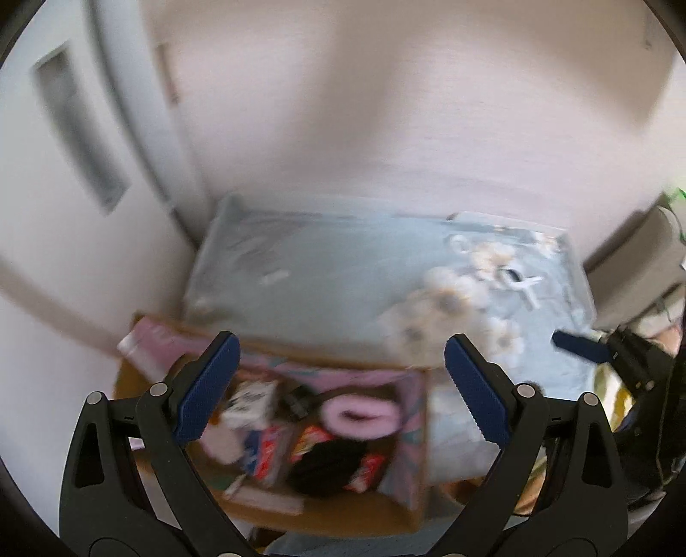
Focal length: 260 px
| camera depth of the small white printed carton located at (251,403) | 9.9 inches. |
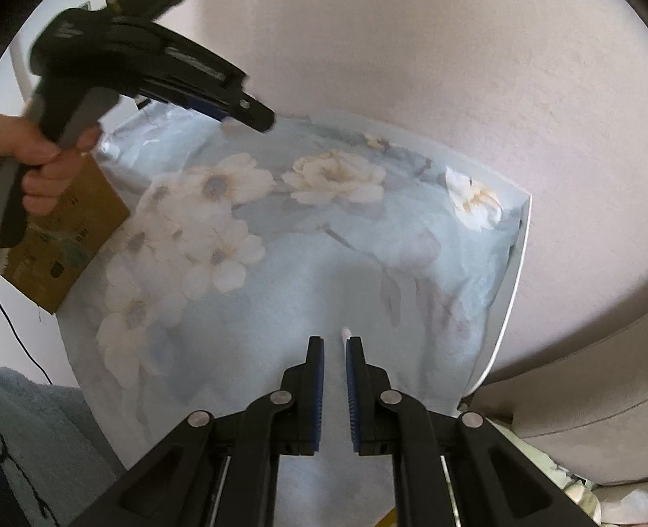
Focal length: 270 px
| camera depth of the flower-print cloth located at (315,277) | 7.3 inches. |
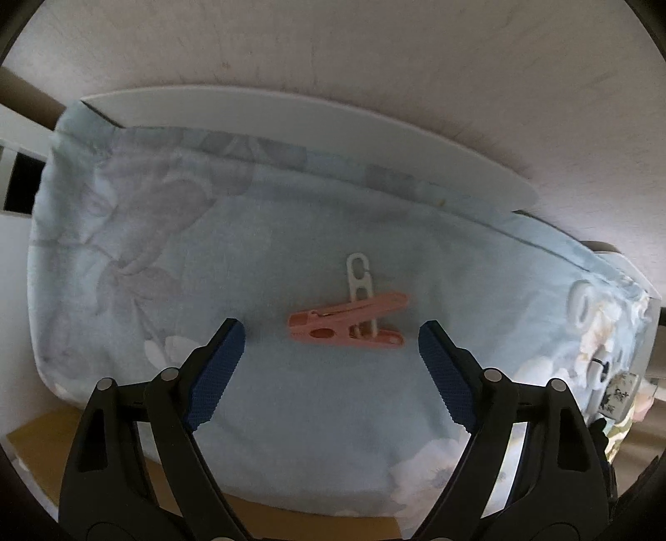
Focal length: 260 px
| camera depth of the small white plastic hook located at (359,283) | 3.7 inches. |
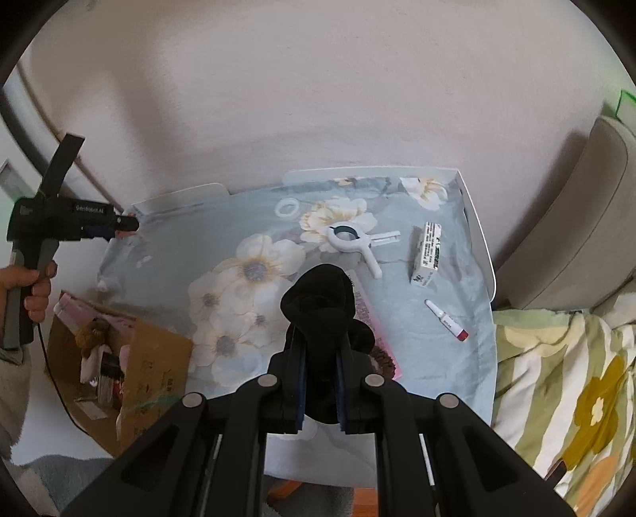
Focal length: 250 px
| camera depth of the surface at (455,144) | 10.1 inches. |
